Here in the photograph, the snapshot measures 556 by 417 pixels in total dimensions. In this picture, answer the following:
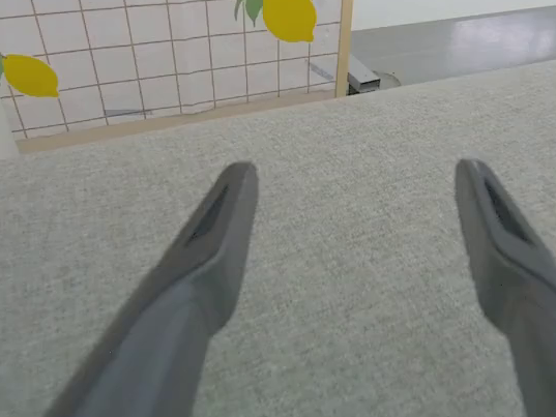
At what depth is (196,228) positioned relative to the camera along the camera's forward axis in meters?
0.094

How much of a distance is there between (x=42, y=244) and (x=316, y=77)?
66.1cm

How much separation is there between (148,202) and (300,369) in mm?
82

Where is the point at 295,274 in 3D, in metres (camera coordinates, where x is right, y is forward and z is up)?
(0.005, 0.146, -0.018)

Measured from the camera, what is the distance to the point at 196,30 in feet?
2.182

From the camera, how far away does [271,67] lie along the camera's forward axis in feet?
2.420

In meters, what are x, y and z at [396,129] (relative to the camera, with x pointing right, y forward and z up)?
(0.049, 0.208, 0.033)

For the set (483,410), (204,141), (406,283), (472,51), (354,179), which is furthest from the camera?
(472,51)

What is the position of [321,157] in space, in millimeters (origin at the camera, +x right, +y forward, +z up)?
(16, 192, 19)

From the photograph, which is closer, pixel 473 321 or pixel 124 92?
pixel 473 321

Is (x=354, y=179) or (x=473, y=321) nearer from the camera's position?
(x=473, y=321)

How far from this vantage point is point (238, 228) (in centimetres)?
9.8

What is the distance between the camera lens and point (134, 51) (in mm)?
659

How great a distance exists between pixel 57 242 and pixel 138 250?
25 millimetres

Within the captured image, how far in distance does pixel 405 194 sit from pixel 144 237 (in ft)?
0.279

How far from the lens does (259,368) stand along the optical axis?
0.124 metres

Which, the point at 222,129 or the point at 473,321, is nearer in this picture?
the point at 473,321

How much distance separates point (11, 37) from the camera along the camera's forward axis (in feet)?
1.975

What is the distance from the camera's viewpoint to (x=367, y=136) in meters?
0.204

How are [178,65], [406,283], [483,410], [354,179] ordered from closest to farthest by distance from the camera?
[483,410]
[406,283]
[354,179]
[178,65]

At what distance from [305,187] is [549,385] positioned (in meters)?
0.114

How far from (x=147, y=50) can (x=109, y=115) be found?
10.8 centimetres

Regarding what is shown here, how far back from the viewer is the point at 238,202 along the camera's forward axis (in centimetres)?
10.2
